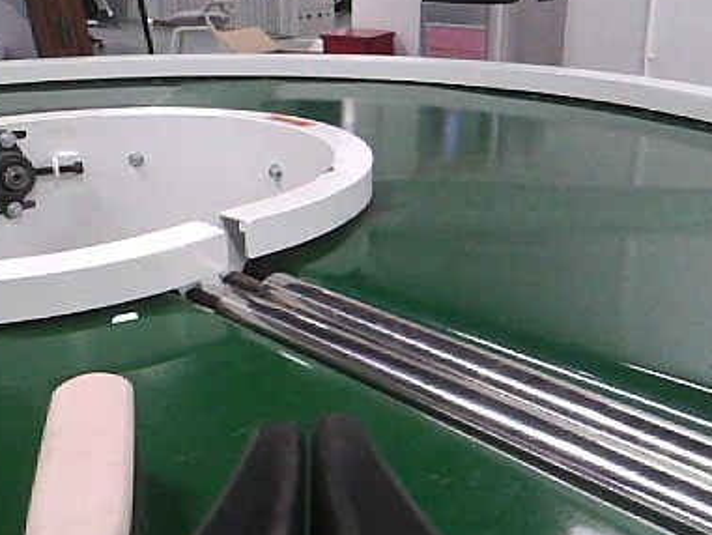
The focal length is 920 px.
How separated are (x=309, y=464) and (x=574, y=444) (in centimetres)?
38.6

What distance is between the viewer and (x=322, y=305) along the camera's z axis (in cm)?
64.4

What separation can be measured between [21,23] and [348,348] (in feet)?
5.555

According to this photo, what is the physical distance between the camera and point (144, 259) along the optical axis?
2.092ft

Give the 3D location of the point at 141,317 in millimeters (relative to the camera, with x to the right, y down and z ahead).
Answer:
(-147, 34, 627)

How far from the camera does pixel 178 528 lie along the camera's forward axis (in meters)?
0.408

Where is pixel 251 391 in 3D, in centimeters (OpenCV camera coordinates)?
(-6.0, 7.1, 52.7)

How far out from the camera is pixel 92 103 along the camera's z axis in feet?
4.811

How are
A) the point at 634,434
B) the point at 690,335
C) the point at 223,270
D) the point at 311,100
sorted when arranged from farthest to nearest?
1. the point at 311,100
2. the point at 223,270
3. the point at 690,335
4. the point at 634,434

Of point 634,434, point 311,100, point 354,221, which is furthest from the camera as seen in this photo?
point 311,100

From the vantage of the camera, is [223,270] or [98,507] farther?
[223,270]

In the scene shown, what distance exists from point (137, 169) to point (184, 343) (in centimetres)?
59.8

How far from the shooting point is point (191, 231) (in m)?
0.679

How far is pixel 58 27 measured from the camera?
6.458 feet

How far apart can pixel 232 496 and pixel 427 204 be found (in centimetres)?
78.6

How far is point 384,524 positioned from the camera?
0.092 m

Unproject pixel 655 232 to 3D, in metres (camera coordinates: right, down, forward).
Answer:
(0.246, -0.029, 0.782)

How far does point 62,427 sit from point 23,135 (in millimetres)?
788

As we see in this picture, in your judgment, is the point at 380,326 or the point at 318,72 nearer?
the point at 380,326

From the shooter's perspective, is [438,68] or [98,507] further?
[438,68]

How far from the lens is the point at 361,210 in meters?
0.822

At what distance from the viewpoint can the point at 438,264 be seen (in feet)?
2.384

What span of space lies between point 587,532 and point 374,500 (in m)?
0.335
